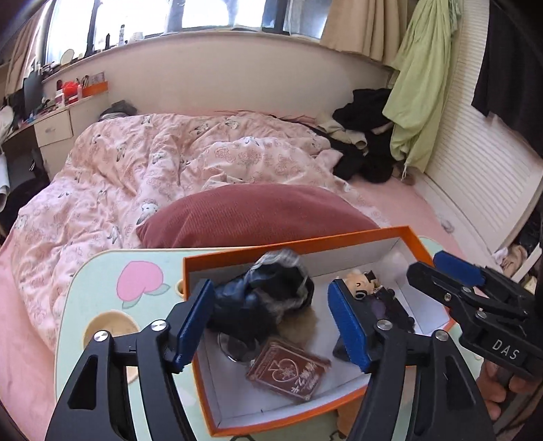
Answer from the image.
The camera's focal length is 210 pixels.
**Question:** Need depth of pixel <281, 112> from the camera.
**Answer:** 1215 millimetres

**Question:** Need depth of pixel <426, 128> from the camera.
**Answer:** 723 millimetres

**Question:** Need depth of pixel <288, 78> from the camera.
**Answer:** 1066 millimetres

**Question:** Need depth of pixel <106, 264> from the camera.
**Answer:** 193 millimetres

